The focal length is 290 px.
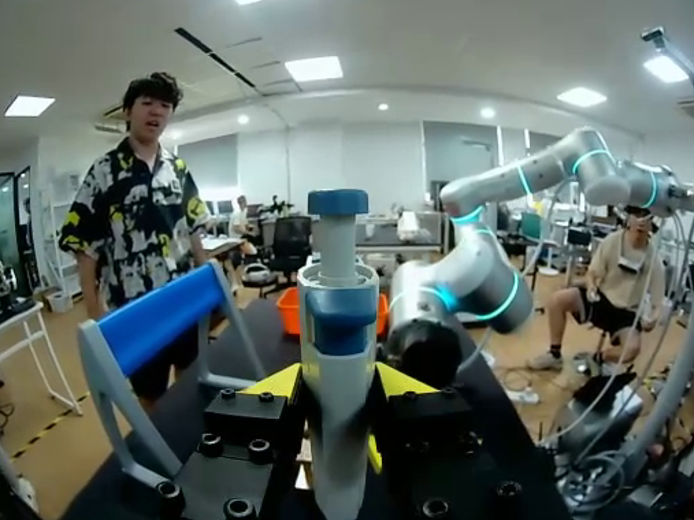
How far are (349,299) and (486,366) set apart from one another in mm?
630

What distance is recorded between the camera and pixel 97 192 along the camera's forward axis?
1.758ft

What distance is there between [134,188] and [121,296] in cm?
30.7

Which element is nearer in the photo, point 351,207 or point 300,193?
point 351,207

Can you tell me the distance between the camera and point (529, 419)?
1157 mm

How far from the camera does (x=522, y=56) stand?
210.7cm

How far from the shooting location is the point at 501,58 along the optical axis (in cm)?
226.3

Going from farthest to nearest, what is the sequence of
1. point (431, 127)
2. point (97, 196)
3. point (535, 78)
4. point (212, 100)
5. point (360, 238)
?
point (431, 127), point (212, 100), point (535, 78), point (360, 238), point (97, 196)

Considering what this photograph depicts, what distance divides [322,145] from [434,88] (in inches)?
99.03

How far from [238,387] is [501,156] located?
6279 mm

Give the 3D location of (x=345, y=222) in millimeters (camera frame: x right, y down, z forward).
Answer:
(0, -11, 83)

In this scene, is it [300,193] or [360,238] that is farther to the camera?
[300,193]

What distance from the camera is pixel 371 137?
17.030 ft

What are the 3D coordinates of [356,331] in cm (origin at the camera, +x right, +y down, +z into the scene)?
(0.3, 2.1, 8.2)

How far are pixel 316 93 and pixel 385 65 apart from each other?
3.776 ft

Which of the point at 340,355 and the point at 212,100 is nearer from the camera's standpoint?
the point at 340,355

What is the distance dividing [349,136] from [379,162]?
0.765 m

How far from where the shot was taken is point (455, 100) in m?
3.694

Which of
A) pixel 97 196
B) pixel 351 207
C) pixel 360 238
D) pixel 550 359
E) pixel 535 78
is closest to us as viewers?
pixel 351 207

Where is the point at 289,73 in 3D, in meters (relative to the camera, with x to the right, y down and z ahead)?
(-0.667, -2.237, 2.914)

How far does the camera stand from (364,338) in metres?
0.085

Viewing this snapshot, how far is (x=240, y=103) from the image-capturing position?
11.841 feet

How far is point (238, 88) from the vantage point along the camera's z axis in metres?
3.153
